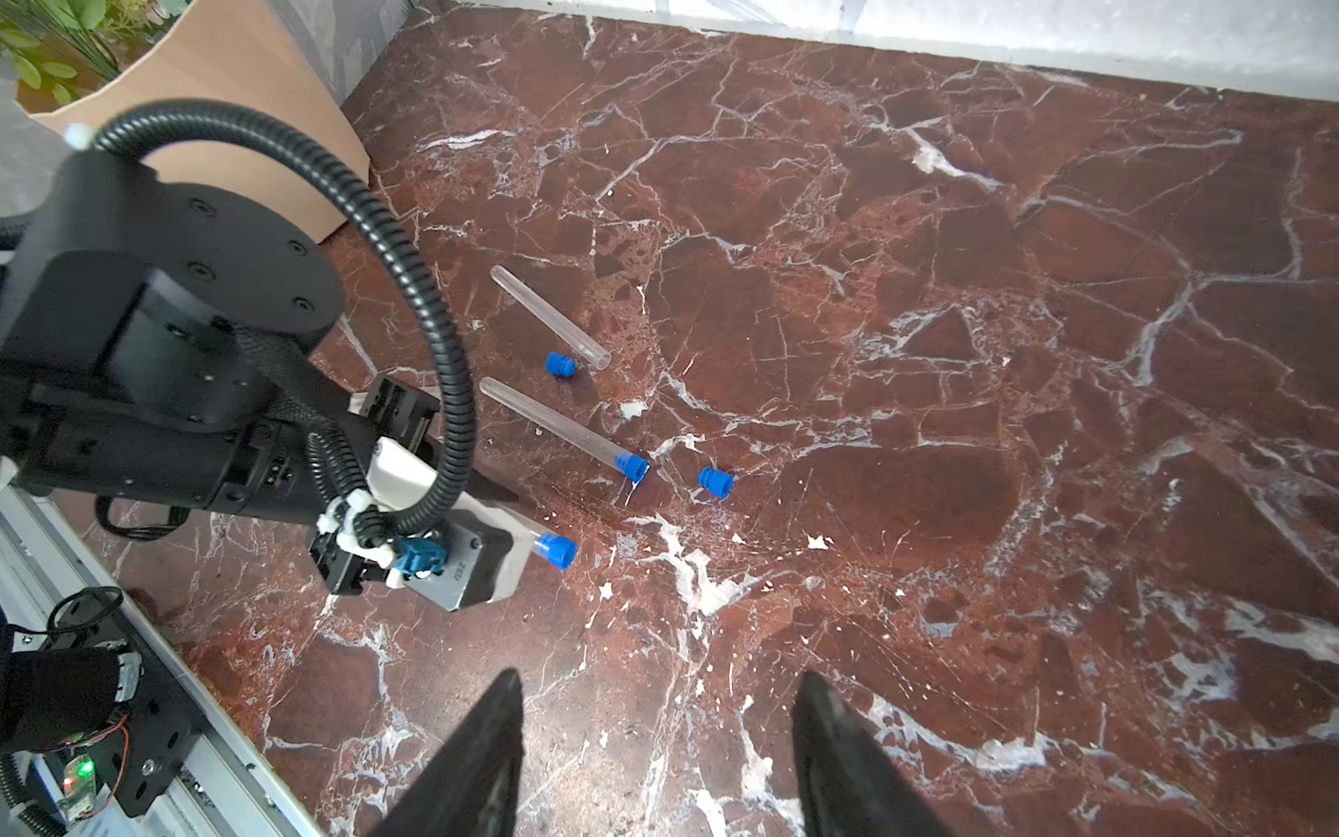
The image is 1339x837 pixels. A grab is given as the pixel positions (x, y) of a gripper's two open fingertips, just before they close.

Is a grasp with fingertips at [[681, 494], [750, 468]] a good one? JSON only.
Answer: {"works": true}

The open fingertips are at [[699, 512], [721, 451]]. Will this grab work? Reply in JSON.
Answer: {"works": true}

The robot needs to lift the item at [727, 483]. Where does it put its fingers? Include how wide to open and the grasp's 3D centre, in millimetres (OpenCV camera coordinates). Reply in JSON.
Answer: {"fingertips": [[703, 508], [727, 459]], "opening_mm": 36, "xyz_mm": [42, 40, 325]}

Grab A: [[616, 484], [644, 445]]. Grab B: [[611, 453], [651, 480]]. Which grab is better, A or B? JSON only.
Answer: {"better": "A", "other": "blocked"}

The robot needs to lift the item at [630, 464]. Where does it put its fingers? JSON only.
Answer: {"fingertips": [[616, 488], [645, 443]]}

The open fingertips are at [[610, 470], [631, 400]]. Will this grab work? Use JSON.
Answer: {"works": false, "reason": "slips"}

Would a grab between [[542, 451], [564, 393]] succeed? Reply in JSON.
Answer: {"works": true}

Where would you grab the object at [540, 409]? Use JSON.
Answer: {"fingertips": [[534, 438], [556, 398]]}

